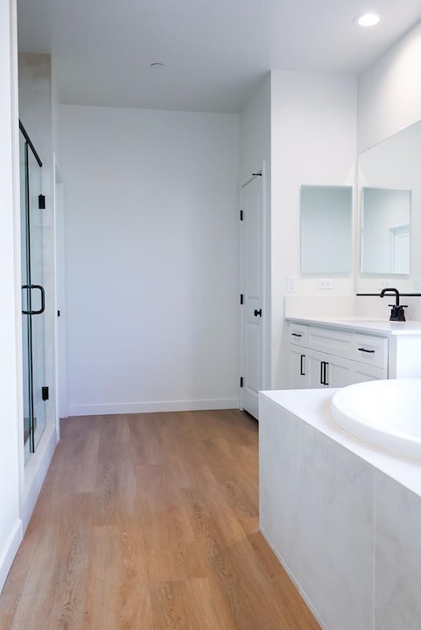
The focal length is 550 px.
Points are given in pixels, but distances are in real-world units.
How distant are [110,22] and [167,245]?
1.95 metres

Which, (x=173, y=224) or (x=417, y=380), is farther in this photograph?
(x=173, y=224)

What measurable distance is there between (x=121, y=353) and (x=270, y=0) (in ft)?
9.42

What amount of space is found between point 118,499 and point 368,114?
116 inches

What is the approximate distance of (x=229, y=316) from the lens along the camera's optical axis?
190 inches

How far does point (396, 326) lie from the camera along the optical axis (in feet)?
9.04

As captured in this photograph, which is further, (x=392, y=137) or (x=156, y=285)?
(x=156, y=285)

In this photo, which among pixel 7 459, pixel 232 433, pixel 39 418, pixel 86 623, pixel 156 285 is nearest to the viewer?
pixel 86 623

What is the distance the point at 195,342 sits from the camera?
476 centimetres

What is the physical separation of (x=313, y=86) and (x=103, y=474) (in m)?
2.93

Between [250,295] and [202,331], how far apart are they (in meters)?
0.60

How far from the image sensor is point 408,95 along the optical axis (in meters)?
3.23

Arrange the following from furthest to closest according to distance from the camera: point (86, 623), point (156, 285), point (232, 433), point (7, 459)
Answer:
point (156, 285)
point (232, 433)
point (7, 459)
point (86, 623)

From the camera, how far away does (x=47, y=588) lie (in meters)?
1.88

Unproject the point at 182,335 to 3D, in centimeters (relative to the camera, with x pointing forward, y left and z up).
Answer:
(474, 24, -17)

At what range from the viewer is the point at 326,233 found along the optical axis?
3.92 metres

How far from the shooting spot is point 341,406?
5.56 feet

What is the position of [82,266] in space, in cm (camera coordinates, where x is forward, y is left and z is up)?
(456, 106, 41)

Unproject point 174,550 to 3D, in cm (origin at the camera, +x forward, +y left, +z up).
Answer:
(214, 14, -91)

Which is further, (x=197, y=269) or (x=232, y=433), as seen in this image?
(x=197, y=269)

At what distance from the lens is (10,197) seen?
2.12 m

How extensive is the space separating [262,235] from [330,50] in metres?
1.31

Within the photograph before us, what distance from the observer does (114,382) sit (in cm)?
464
